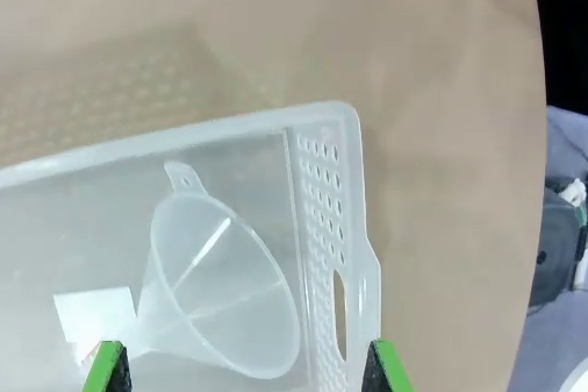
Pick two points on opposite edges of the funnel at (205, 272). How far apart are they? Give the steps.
Actual size ≈ 9.1 cm
Endpoints: (148, 258), (291, 295)
Size in the image = √((291 − 148)² + (295 − 258)²) = 148 px
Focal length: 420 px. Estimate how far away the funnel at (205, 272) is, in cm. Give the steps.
Distance = focal length × actual size / size in the image = 420 × 9.1 / 148 = 25.8 cm
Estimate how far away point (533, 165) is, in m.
0.25
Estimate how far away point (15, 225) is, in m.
0.23
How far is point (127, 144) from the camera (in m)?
0.15
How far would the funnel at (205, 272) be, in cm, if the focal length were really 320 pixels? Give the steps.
Distance = focal length × actual size / size in the image = 320 × 9.1 / 148 = 19.7 cm
